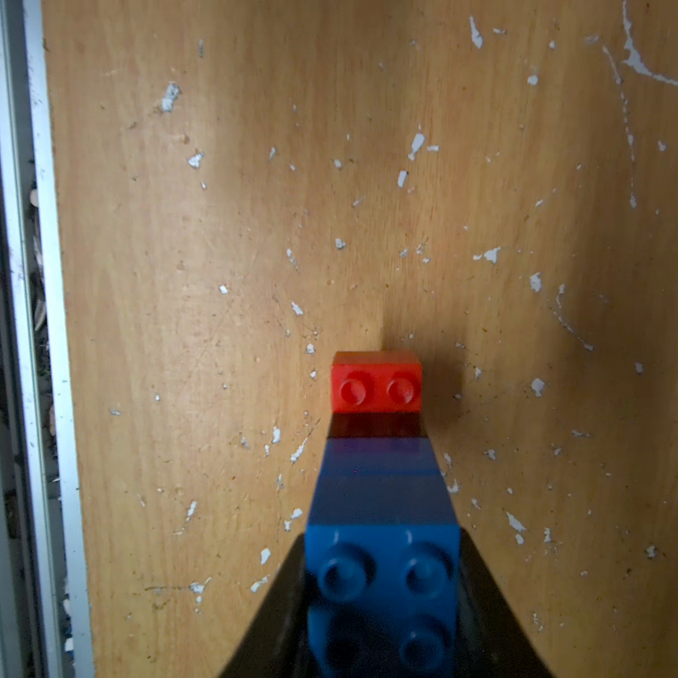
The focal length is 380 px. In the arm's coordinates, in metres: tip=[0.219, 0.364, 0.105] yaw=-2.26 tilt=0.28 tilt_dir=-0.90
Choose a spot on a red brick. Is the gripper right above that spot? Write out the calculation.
Red brick: at (377, 382)
Going straight down, the gripper lands at: (371, 552)
Offset right in the image ≈ 0.003 m
Offset up in the image ≈ 0.032 m
Image right, in the arm's axes = (cos(yaw), sin(yaw)) = (cos(-2.26), sin(-2.26)) = (-0.636, -0.772)
Image up, in the arm's axes = (-sin(yaw), cos(yaw)) = (0.772, -0.636)
Move = offset right · image right + offset up · image up = 0.003 · (-0.636, -0.772) + 0.032 · (0.772, -0.636) = (0.023, -0.023) m
Goal = tip + move = (0.219, 0.364) + (0.023, -0.023) = (0.242, 0.341) m
Length of the move = √(0.023² + (-0.023)²) = 0.033 m
Lined up (within 0.02 m)? 0.033 ≥ 0.02, so no
